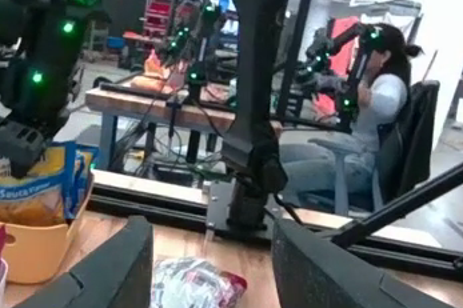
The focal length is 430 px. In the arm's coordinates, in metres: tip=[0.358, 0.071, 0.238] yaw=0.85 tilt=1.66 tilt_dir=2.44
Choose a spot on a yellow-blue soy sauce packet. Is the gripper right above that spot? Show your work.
Yellow-blue soy sauce packet: pixel (30, 200)
Going straight down, the gripper lands: below the picture
Gap right in the picture ≈ -0.166 m
Gap up in the picture ≈ 0.369 m
Picture right, in the arm's axes = (cos(yaw), sin(yaw)) = (cos(0.85), sin(0.85)) = (0.660, 0.751)
Picture up, in the arm's axes = (-sin(yaw), cos(yaw)) = (-0.751, 0.660)
Move = gap right × picture right + gap up × picture up = -0.166 × (0.660, 0.751) + 0.369 × (-0.751, 0.660) = (-0.387, 0.119) m
New position = tip + move = (0.358, 0.071) + (-0.387, 0.119) = (-0.029, 0.190) m
Distance to move = √((-0.387)² + 0.119²) = 0.405 m
Lined up (within 0.02 m)? 0.405 ≥ 0.02, so no
